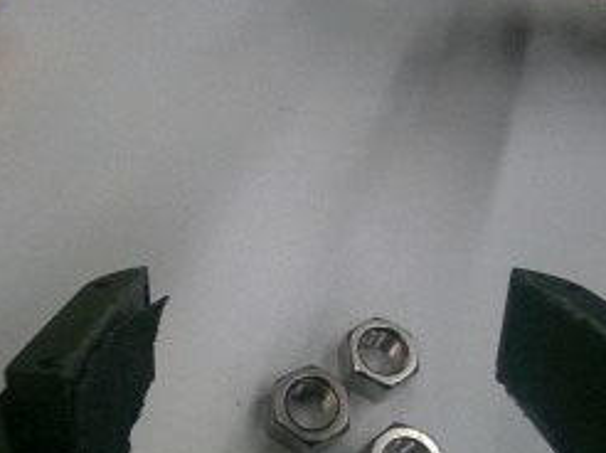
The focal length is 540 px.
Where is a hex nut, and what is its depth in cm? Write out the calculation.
Position in the image: (378, 348)
Edges: (346, 379), (408, 334)
Span in pixels = √((408 - 346)² + (379 - 334)²) = 77 px
Actual span ≈ 2.3 cm
Distance from the camera = focal length · actual span / span in pixels = 540 · 2.3 / 77 = 16.1 cm
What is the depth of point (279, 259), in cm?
18.3
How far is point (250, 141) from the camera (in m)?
0.211
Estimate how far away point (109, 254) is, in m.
0.174
